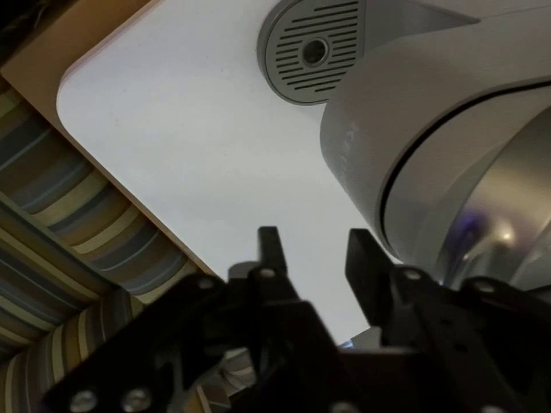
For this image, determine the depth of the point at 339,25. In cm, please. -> 42.7 centimetres
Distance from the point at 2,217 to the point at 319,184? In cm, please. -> 59.8 centimetres
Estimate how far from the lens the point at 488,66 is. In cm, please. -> 19.5 centimetres
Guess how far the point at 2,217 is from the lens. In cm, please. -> 74.7 centimetres
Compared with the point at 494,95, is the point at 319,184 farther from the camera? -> yes
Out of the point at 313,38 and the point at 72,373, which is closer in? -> the point at 72,373
